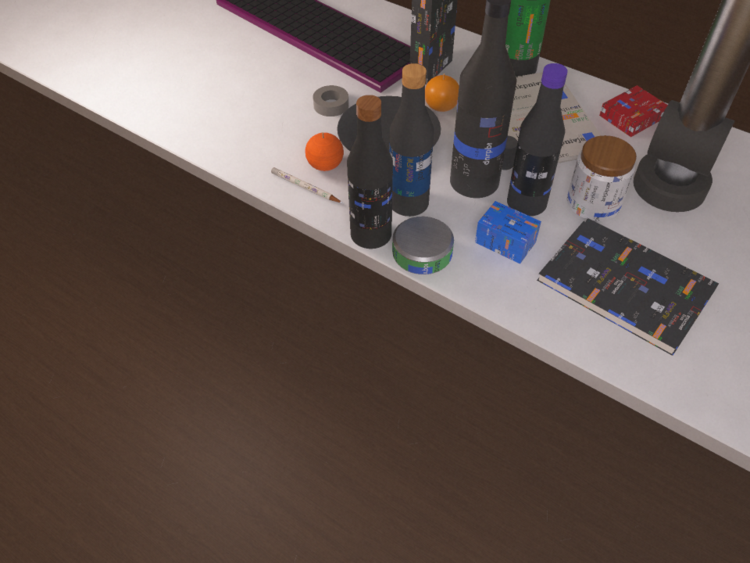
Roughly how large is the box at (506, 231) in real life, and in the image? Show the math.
Physical size ≈ 8.2 cm
Edges: (480, 219), (534, 244)
Apparent size = sqrt((534 - 480)^2 + (244 - 219)^2) = 60 px
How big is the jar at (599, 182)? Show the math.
Physical size ≈ 11.7 cm
Edges: (588, 217), (614, 137)
Apparent size = sqrt((614 - 588)^2 + (217 - 137)^2) = 84 px
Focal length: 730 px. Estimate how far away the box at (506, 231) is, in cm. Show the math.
Depth = focal length * physical size / apparent size = 730 * 8.2 / 60 = 99.8 cm
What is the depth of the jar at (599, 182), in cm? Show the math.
Depth = focal length * physical size / apparent size = 730 * 11.7 / 84 = 101.7 cm
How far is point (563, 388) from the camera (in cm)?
158.5
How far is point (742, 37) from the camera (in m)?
0.900
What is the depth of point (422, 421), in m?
1.537
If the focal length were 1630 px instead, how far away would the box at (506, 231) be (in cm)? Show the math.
Depth = focal length * physical size / apparent size = 1630 * 8.2 / 60 = 222.8 cm
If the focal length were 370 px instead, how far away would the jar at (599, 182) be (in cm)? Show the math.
Depth = focal length * physical size / apparent size = 370 * 11.7 / 84 = 51.5 cm
